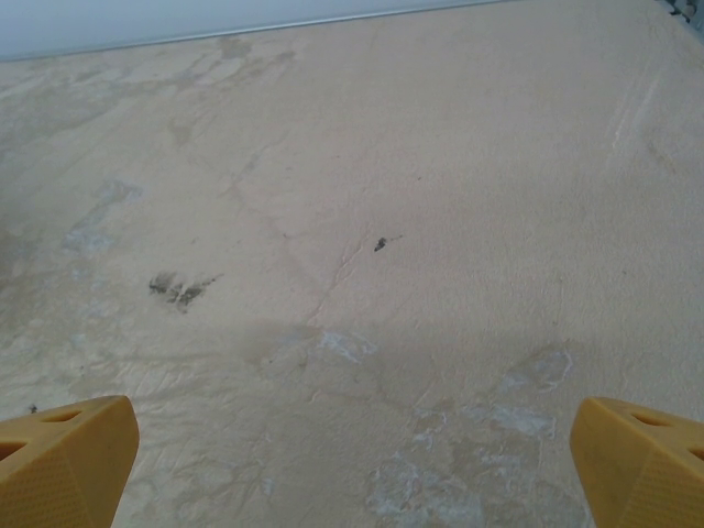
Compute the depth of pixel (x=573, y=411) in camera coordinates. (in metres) 0.153 m
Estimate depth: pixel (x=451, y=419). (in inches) 6.1 in
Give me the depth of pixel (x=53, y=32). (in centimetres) 45.4 cm
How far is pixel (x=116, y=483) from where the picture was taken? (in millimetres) 89 mm
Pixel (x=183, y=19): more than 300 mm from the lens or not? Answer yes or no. Yes
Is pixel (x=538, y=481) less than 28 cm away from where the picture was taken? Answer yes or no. Yes
